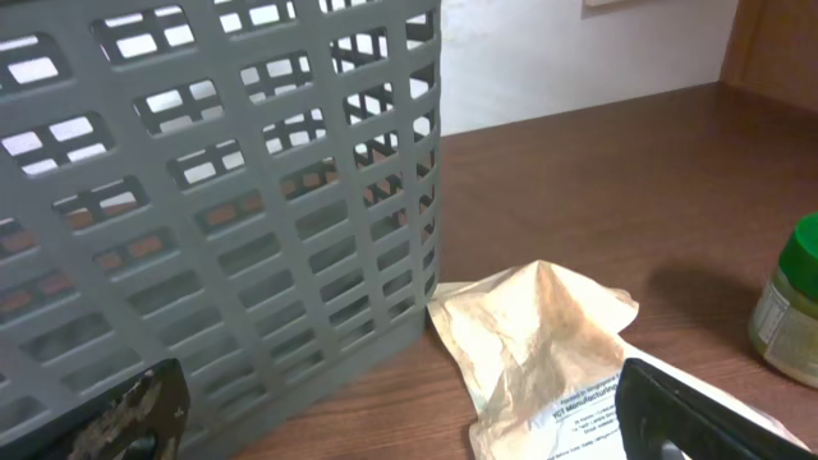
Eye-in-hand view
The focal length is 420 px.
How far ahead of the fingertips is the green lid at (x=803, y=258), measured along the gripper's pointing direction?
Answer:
Close to 12.1 cm.
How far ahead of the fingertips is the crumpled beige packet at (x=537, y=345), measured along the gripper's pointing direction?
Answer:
Close to 12.7 cm.
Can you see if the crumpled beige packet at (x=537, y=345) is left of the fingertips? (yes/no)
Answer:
No
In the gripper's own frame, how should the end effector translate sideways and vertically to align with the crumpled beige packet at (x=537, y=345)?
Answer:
It's 7.9 cm right and 9.7 cm down in the gripper's frame.
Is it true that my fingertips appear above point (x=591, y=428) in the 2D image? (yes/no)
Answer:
Yes.
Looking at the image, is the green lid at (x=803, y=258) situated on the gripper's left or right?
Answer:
Hmm, right.
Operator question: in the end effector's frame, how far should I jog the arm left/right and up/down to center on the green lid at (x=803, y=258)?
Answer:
Aligning the claw with the green lid at (x=803, y=258) in gripper coordinates takes 21.0 cm right and 3.4 cm down.
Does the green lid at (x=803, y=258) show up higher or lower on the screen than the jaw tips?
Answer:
The green lid at (x=803, y=258) is higher in the picture.
